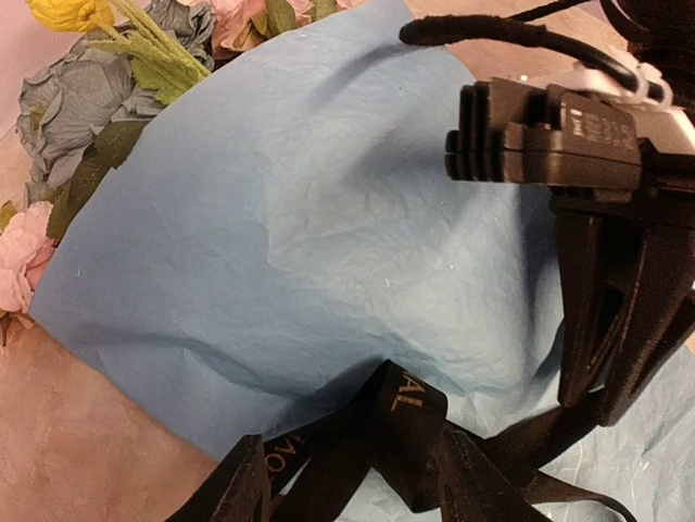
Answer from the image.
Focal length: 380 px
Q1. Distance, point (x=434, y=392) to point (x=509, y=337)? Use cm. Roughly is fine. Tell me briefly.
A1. Straight-line distance, point (x=434, y=392) to point (x=509, y=337): 5 cm.

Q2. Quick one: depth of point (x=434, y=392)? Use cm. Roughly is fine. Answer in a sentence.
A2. The depth of point (x=434, y=392) is 13 cm.

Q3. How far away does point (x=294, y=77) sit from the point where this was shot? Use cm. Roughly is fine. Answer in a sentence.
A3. Along the camera's viewing axis, point (x=294, y=77) is 14 cm out.

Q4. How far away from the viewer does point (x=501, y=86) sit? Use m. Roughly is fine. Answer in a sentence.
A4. The depth of point (x=501, y=86) is 0.07 m.

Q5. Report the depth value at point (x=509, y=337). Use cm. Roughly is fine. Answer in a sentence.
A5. The estimated depth of point (x=509, y=337) from the camera is 16 cm.

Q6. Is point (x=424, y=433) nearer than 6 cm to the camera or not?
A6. no

